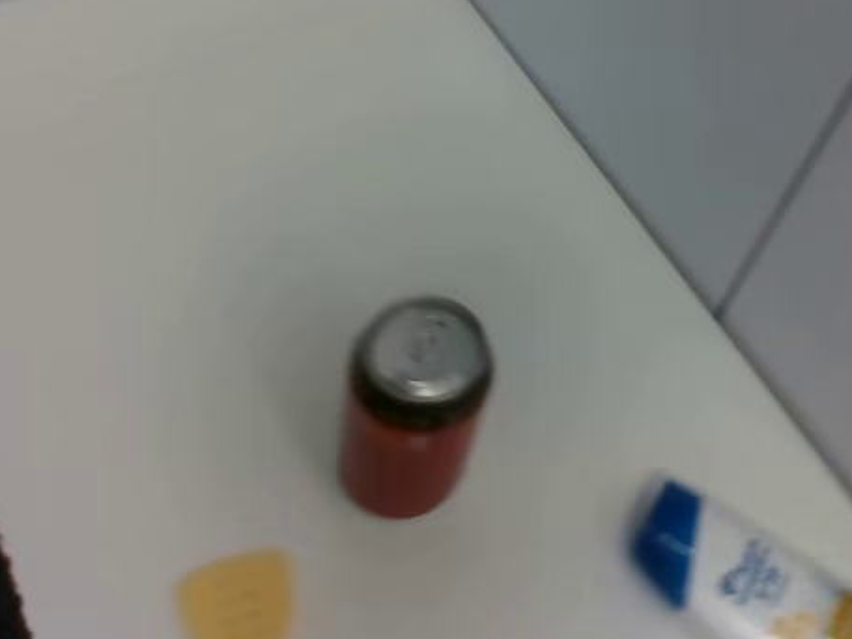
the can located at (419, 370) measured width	6 centimeters.
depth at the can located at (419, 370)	49 centimeters.
